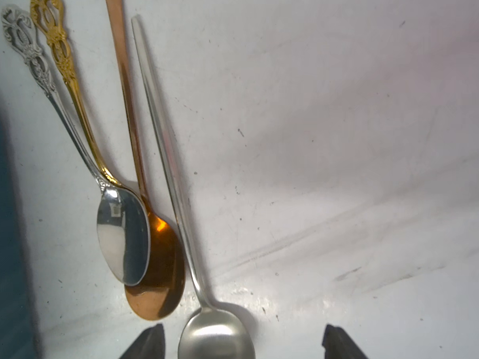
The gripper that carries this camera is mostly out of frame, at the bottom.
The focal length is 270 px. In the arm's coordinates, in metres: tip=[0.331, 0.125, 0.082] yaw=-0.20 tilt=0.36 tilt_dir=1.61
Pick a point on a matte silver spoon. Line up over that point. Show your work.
Matte silver spoon: pixel (216, 358)
Where the gripper would land: (254, 265)
Gap right in the image ≈ -0.022 m
Gap up in the image ≈ -0.052 m
Image right, in the arm's axes = (cos(yaw), sin(yaw)) = (cos(-0.20), sin(-0.20)) = (0.980, -0.199)
Image up, in the arm's axes = (-sin(yaw), cos(yaw)) = (0.199, 0.980)
Move = gap right × image right + gap up × image up = -0.022 × (0.980, -0.199) + (-0.052) × (0.199, 0.980) = (-0.032, -0.047) m
New position = tip + move = (0.331, 0.125) + (-0.032, -0.047) = (0.299, 0.078) m
Length of the move = √((-0.032)² + (-0.047)²) = 0.057 m
Lined up before moving (within 0.02 m)? 0.057 ≥ 0.02, so no
